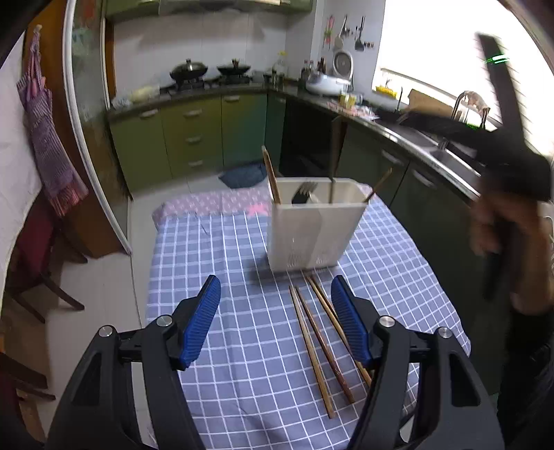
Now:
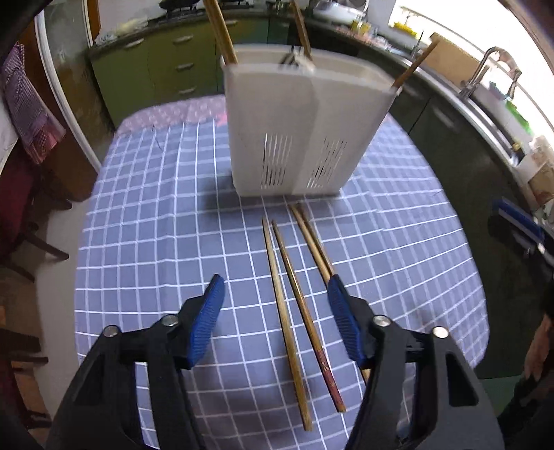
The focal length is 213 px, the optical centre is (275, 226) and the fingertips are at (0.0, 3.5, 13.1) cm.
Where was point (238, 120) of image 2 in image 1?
[277, 231]
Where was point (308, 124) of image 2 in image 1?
[317, 230]
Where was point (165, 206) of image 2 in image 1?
[221, 278]
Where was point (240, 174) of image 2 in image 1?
[274, 259]
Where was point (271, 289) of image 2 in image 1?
[299, 328]
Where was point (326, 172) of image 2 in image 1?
[327, 253]
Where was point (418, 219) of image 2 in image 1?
[396, 273]
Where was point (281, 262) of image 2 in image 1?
[303, 311]
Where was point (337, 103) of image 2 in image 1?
[333, 218]
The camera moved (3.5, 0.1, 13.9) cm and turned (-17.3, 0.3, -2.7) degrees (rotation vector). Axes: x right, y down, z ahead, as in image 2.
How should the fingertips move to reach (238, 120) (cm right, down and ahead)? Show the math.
Match in image 1: (277, 231)
Lens distortion: too large to triangulate
Depth by eye ≈ 15.1 cm
Right of the camera ≈ -2.9 cm
Down from the camera ≈ -8.4 cm
From the fingertips = (right, down, depth) - fingertips = (-2.9, -8.4, 15.1) - (0.0, 3.5, 13.1) = (-2.9, -11.9, 2.0) cm
Between the fingers? no
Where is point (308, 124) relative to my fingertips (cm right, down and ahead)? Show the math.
Match in image 1: (317, 230)
Lens distortion: too large to triangulate
Depth by eye ≈ 16.0 cm
Right of the camera ≈ 2.8 cm
Down from the camera ≈ -8.5 cm
From the fingertips = (right, down, depth) - fingertips = (2.8, -8.5, 16.0) - (0.0, 3.5, 13.1) = (2.8, -12.0, 2.9) cm
Between the fingers? no
